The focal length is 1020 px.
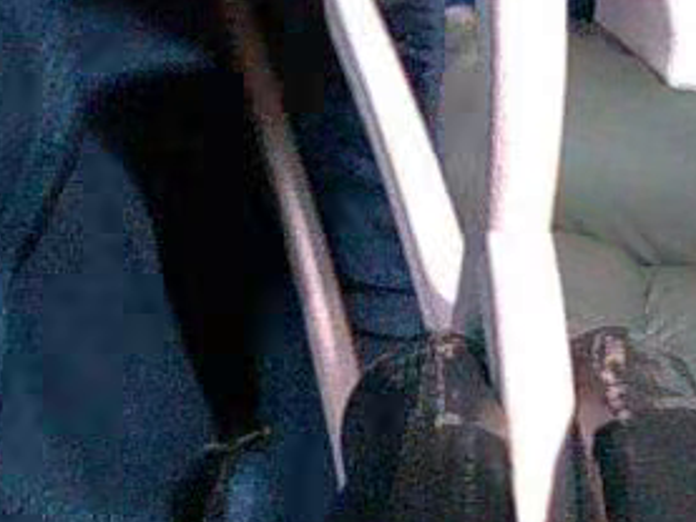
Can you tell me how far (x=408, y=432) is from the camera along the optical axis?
74mm

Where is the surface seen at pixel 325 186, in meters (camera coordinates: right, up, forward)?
(-0.003, 0.012, 0.167)

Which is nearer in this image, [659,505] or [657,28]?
[659,505]

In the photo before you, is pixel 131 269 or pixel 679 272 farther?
pixel 679 272

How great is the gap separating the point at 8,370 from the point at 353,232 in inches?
2.38

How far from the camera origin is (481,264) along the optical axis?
8.4cm

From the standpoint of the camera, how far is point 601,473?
7.0 cm

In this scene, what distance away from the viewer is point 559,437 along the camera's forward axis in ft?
0.249

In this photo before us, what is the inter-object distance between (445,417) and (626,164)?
0.841 meters

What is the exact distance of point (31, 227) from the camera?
0.538 ft

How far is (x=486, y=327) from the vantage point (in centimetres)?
8.4

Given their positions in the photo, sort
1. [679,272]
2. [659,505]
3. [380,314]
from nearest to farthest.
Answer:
[659,505] < [380,314] < [679,272]

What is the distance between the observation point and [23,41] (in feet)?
0.493

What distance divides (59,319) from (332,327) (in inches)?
1.93

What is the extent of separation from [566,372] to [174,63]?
0.110 meters

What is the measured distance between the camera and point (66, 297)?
6.92 inches

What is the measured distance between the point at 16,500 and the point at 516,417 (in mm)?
123

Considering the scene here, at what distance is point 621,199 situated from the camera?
34.52 inches

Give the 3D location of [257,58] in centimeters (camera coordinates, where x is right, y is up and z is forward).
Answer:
(-1.4, 3.2, 16.3)

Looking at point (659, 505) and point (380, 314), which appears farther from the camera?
point (380, 314)

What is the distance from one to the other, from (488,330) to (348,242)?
0.277ft

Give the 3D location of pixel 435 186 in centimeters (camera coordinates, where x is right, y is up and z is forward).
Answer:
(1.0, 0.8, 11.5)

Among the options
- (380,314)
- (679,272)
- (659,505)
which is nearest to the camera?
(659,505)
